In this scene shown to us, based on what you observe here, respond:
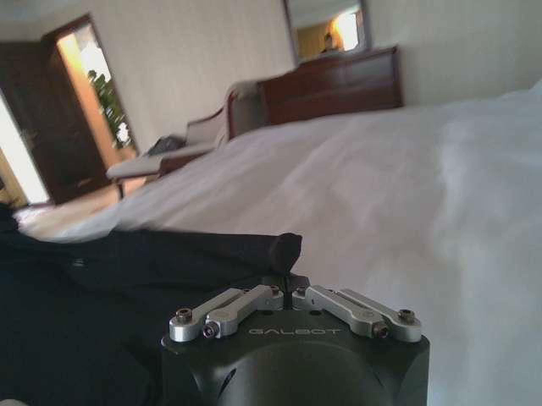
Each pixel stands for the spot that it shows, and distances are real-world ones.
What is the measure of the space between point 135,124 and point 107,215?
3904 millimetres

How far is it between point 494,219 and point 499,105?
726mm

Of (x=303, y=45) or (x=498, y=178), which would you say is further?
(x=303, y=45)

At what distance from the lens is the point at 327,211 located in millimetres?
437

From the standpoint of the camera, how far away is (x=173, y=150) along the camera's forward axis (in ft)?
11.92

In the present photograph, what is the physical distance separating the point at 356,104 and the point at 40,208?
4168 mm

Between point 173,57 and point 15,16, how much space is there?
214.2cm

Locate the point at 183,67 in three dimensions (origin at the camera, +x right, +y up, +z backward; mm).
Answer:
(-923, 1533, -3641)

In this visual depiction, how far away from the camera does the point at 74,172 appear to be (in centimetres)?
445.9

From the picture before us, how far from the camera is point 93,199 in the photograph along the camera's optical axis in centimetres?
410.7

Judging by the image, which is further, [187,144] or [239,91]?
[187,144]

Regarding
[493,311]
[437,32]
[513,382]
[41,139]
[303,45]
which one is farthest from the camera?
[41,139]

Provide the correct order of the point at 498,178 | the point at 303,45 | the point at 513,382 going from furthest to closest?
the point at 303,45 → the point at 498,178 → the point at 513,382

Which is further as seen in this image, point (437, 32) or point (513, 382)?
point (437, 32)

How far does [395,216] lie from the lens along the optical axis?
37.8 cm

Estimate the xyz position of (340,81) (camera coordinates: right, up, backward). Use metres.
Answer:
(0.584, 0.984, -2.610)

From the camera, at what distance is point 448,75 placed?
8.859 feet

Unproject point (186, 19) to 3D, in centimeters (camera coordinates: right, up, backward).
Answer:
(-83.2, 194.1, -340.8)

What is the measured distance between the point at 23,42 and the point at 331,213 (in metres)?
5.12

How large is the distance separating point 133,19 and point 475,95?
3.54 m

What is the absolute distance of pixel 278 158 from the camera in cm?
77.9

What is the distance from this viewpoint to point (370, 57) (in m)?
2.46

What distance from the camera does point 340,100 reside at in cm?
266.2
